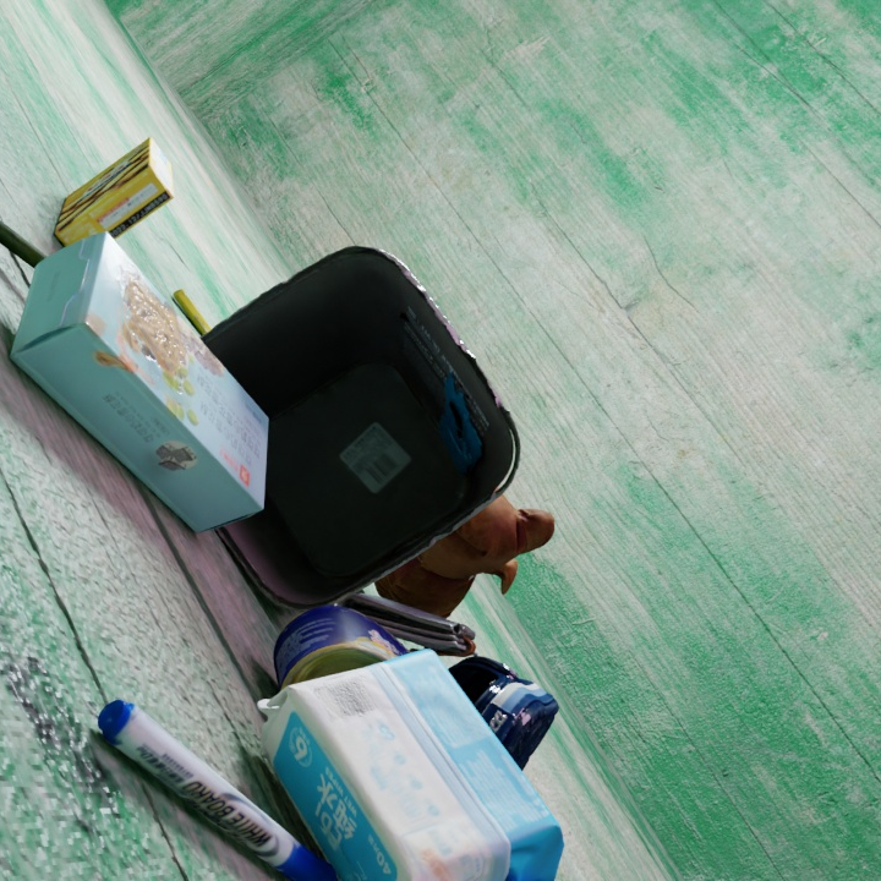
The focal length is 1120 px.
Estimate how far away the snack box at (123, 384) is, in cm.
63.0
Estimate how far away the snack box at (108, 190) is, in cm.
86.9
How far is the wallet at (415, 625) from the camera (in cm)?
93.5
